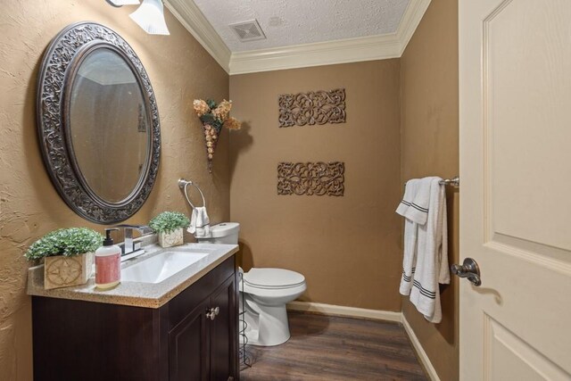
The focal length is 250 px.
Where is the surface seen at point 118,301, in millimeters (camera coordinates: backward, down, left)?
(-789, 356, 538)

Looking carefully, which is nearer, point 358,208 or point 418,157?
point 418,157

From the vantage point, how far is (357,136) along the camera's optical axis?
225 centimetres

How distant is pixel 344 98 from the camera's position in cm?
226

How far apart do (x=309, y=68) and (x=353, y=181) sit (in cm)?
116

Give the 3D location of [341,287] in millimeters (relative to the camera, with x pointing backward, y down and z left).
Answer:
(-2295, 910, -522)

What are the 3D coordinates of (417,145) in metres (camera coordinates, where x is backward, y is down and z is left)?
(-1.76, -0.32, -0.95)

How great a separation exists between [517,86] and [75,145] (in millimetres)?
1482

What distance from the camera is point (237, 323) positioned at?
1.42m

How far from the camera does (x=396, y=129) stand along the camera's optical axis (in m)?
2.18

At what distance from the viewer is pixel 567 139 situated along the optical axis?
19.8 inches

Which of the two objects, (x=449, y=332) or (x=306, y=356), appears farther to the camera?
(x=306, y=356)

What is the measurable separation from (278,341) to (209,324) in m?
1.00

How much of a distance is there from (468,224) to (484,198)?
12 centimetres

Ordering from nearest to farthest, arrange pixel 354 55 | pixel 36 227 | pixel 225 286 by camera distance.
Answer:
pixel 36 227, pixel 225 286, pixel 354 55

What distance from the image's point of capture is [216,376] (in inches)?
46.8

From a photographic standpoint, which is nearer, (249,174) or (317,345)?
(317,345)

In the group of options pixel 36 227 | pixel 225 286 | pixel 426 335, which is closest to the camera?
pixel 36 227

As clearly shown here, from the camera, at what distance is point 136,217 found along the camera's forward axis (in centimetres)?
131

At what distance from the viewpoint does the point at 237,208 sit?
2480 mm

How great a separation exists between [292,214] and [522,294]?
1853mm

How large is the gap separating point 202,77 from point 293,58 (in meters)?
0.90

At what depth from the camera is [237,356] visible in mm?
1421
